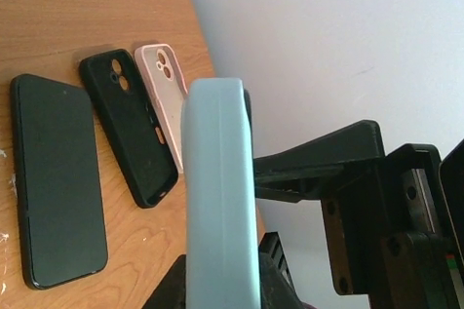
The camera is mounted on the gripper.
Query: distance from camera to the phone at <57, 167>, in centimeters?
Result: About 27.4 cm.
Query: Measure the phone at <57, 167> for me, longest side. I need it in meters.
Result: About 0.146 m.
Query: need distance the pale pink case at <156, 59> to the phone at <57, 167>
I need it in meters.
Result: About 0.218 m.
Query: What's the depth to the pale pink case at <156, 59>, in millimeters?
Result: About 454 mm.
